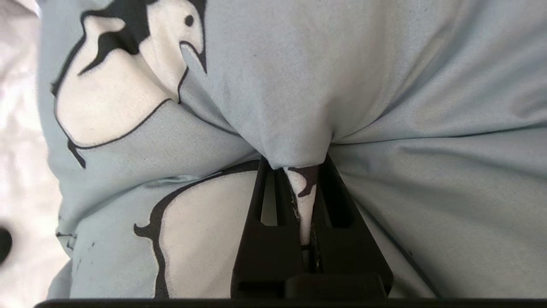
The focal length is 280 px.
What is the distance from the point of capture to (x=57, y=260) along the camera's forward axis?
0.324 metres

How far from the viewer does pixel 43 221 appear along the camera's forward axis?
1.136ft

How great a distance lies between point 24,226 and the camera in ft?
1.133

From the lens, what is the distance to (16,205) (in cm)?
35.7

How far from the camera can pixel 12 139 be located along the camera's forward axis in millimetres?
402

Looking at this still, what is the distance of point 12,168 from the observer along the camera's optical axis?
381 mm

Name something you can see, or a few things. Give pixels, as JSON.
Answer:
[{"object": "penguin pillow", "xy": [384, 86]}]

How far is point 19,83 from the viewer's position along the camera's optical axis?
0.446 m

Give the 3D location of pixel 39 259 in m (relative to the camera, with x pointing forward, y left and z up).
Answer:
(0.326, 0.280, -0.125)

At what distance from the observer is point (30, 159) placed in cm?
38.7
